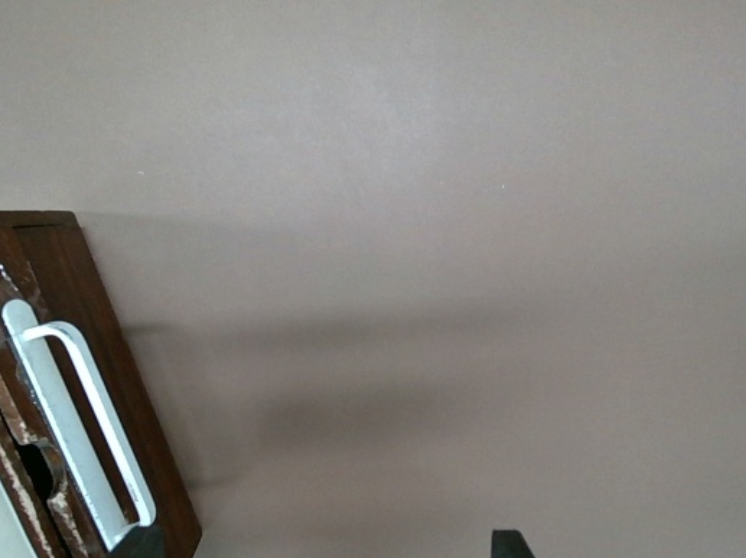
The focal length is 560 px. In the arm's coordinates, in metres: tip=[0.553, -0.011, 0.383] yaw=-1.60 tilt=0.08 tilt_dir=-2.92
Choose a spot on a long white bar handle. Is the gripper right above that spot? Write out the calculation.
Long white bar handle: pixel (20, 322)
Spot straight below the gripper: (339, 286)
Offset right in the image ≈ -0.215 m
Offset up in the image ≈ 0.006 m (measured parallel to the ground, though from here the point appears below the landing spot)
Image right, in the arm's axes = (cos(yaw), sin(yaw)) = (cos(-1.60), sin(-1.60)) = (-0.029, -1.000)
Image up, in the arm's axes = (-sin(yaw), cos(yaw)) = (1.000, -0.029)
Move = offset right × image right + offset up × image up = -0.215 × (-0.029, -1.000) + 0.006 × (1.000, -0.029) = (0.012, 0.215) m
Target = tip + move = (0.553, -0.011) + (0.012, 0.215) = (0.565, 0.204) m
Distance to move = √(0.012² + 0.215²) = 0.215 m
Lined up (within 0.02 m)? 0.215 ≥ 0.02, so no
